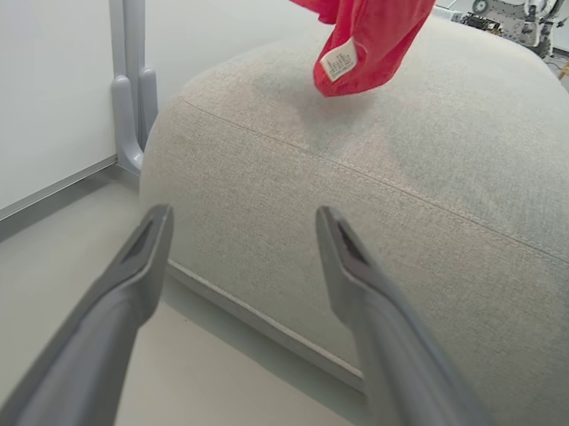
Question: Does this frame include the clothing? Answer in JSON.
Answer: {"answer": true}

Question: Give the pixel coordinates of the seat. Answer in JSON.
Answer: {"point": [424, 223]}

